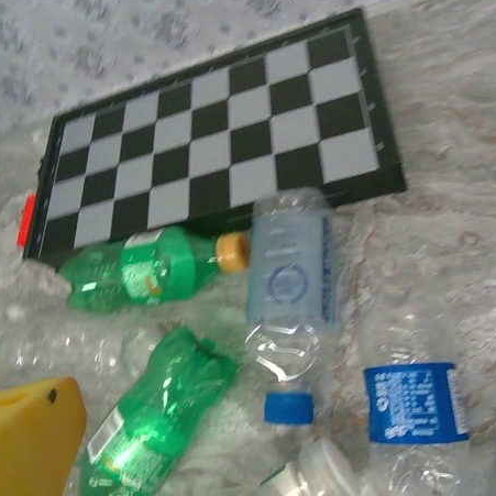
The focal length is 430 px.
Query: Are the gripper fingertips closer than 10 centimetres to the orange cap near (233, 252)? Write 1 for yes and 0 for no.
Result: 0
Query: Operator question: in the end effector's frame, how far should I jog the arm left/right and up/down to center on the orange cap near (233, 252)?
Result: left: 4.3 centimetres / down: 8.1 centimetres
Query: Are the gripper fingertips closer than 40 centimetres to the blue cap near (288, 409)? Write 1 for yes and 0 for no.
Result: 1
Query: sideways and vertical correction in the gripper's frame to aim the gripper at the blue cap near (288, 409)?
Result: left: 0.1 centimetres / down: 14.4 centimetres
